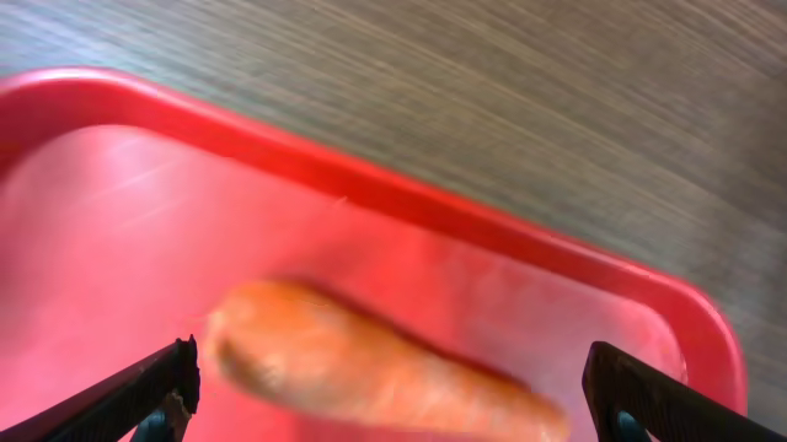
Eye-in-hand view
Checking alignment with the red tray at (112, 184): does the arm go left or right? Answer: left
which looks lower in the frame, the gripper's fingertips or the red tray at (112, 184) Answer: the gripper's fingertips
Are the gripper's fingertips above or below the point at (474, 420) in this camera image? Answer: above
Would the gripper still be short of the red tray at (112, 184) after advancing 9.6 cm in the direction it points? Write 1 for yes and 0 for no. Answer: 0
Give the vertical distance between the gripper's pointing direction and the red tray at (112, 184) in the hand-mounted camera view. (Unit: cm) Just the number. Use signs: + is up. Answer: +2.5
